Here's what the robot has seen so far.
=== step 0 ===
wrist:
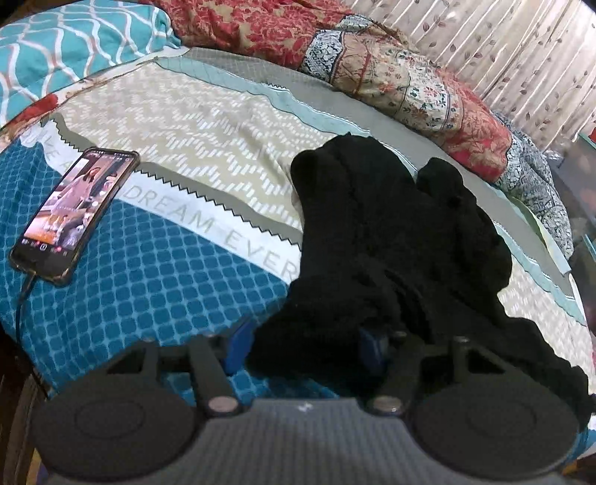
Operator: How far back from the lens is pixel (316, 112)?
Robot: Approximately 459 mm
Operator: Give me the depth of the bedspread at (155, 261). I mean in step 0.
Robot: Approximately 179 mm
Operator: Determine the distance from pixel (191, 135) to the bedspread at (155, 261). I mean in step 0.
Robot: Approximately 180 mm
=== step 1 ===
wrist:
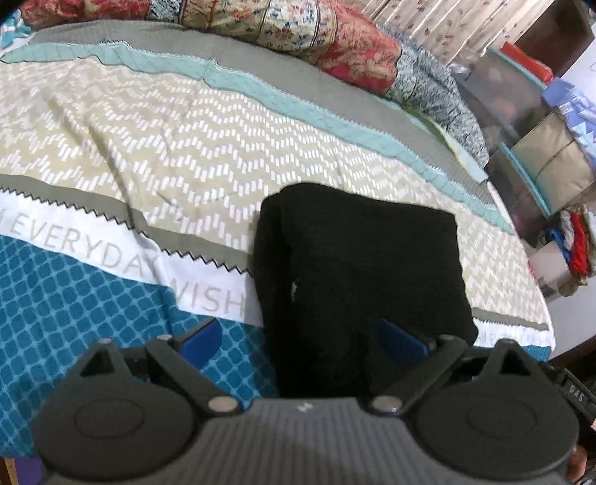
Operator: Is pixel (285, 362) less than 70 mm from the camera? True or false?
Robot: False
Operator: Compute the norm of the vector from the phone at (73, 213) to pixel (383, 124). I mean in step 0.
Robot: Approximately 595 mm
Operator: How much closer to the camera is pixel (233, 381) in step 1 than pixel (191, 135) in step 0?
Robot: 125 mm
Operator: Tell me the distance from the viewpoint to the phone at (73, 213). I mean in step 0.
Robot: Approximately 172 mm
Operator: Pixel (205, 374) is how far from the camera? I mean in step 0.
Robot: Approximately 71 mm
